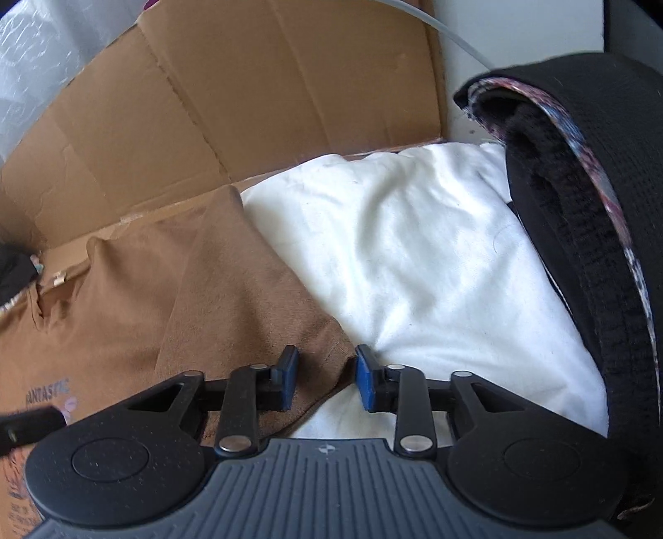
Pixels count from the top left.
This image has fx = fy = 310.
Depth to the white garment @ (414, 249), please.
About 0.180 meters.
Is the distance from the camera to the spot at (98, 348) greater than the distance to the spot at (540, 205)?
yes
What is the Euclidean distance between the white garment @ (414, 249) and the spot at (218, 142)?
I'd say 0.235 meters.
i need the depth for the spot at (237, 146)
0.293 meters from the camera.
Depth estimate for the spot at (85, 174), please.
I'd say 0.326 meters.
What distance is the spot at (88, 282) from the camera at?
0.277 meters.
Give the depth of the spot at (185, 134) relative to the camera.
Maybe 0.280 meters.
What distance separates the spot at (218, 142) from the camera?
Depth: 0.288 meters.
